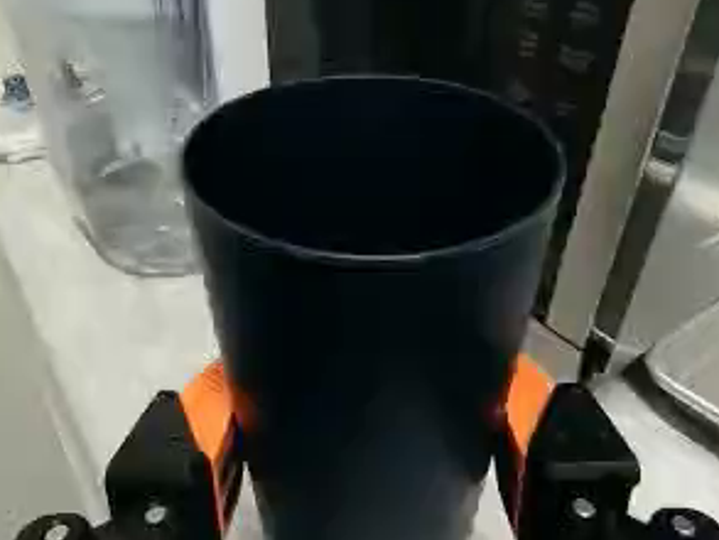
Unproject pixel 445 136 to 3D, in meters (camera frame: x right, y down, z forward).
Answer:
(0.023, -0.036, 0.155)

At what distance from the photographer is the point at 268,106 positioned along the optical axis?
0.471 ft

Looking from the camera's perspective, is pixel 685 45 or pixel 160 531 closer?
pixel 160 531

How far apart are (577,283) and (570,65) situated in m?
0.092

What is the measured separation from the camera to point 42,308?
0.357 meters

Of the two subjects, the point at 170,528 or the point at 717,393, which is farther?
the point at 717,393

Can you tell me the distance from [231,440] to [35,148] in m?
0.475

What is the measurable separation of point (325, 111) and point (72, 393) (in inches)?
9.12

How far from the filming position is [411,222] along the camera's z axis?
0.552ft

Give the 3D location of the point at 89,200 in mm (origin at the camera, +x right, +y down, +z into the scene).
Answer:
(-172, -45, 369)

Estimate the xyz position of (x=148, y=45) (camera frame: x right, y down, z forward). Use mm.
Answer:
(-112, -119, 304)

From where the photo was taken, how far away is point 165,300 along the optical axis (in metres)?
0.361

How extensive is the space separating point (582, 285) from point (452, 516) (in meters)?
0.143

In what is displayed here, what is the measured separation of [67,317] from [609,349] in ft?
0.997

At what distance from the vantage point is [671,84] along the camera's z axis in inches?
7.82

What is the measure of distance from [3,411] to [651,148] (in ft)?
2.789

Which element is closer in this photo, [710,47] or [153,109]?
[710,47]

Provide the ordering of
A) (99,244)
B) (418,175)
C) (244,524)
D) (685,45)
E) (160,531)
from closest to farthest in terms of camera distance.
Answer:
(160,531) → (418,175) → (685,45) → (244,524) → (99,244)

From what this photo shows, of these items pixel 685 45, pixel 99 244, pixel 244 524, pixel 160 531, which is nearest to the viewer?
pixel 160 531

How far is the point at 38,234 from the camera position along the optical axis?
41.5 centimetres

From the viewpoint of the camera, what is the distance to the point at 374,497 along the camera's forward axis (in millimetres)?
128

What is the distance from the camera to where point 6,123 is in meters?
0.528

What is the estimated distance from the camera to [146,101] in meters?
0.327
